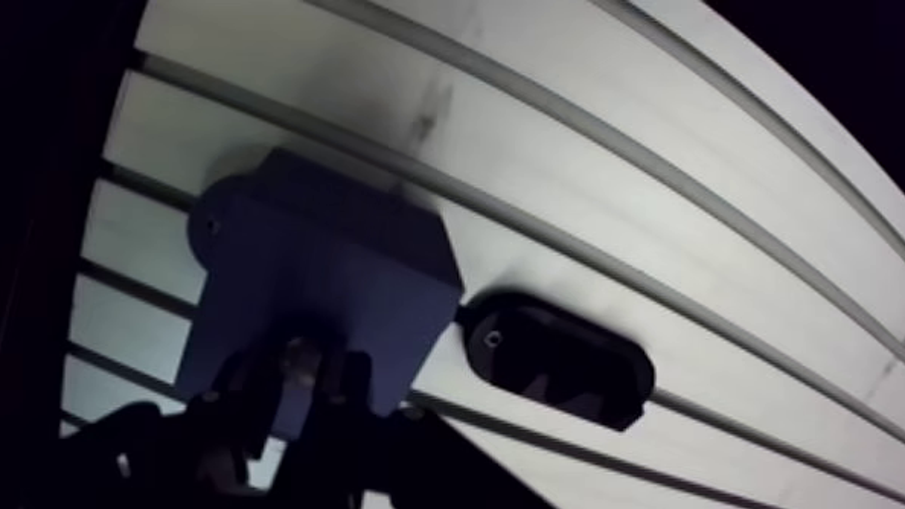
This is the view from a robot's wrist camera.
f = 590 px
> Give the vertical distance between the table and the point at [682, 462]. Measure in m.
0.00 m
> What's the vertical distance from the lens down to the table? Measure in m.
0.23 m
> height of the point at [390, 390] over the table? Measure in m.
0.07 m
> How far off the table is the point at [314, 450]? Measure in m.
0.14 m
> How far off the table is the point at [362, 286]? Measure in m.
0.07 m
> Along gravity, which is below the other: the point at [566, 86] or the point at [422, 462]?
the point at [566, 86]
